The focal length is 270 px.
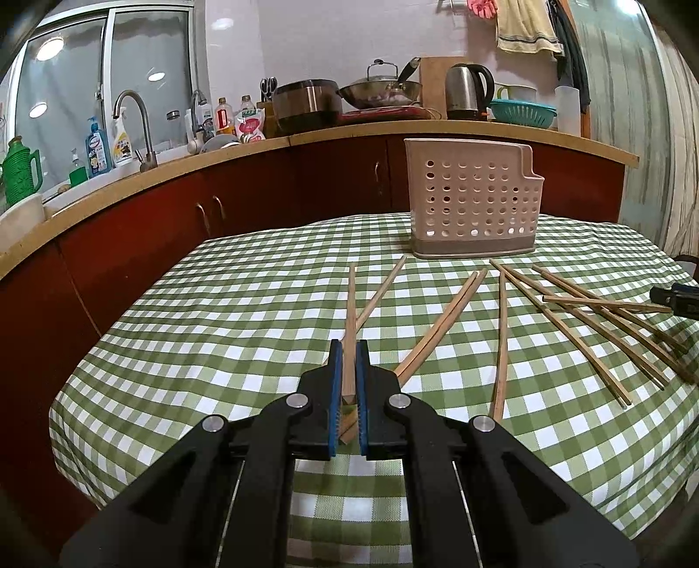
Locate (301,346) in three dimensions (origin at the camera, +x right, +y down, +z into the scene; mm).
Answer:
(-39, 52, 214)

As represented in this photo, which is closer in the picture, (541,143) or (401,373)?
(401,373)

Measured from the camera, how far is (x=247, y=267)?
14.20 inches

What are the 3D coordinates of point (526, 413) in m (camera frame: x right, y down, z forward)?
(0.114, 0.084, 0.131)

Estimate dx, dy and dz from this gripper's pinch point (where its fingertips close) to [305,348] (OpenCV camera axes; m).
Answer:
(-0.035, 0.018, 0.082)

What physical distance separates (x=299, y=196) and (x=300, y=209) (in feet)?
0.15

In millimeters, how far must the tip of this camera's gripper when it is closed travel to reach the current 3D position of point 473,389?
95

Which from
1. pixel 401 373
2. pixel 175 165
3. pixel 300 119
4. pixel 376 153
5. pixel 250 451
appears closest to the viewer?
pixel 250 451

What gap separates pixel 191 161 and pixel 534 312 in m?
0.72

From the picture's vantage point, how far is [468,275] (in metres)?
0.28

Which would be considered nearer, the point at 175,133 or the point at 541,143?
the point at 541,143

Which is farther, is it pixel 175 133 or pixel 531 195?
pixel 175 133

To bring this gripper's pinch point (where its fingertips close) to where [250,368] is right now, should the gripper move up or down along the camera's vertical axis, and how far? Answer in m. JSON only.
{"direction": "down", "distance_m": 0.033}

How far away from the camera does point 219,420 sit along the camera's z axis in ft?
0.20

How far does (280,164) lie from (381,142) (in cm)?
34.7

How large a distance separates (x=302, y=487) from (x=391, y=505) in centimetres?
4.8

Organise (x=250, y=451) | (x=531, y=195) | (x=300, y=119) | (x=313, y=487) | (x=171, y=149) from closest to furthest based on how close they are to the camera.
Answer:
(x=250, y=451), (x=313, y=487), (x=531, y=195), (x=300, y=119), (x=171, y=149)

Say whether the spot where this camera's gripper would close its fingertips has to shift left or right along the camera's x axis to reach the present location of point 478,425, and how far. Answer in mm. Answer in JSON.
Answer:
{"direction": "right", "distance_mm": 36}

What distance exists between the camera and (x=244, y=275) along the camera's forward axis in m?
0.34

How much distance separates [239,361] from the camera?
0.20 m

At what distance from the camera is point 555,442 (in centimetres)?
10.5

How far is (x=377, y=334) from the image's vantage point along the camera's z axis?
8.64 inches

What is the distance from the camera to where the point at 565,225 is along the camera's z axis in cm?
38.1

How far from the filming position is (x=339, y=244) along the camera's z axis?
1.286 feet

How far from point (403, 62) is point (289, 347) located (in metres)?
1.35

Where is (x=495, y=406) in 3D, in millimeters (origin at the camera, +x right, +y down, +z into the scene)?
(93, 79, 141)

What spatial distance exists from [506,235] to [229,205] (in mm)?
667
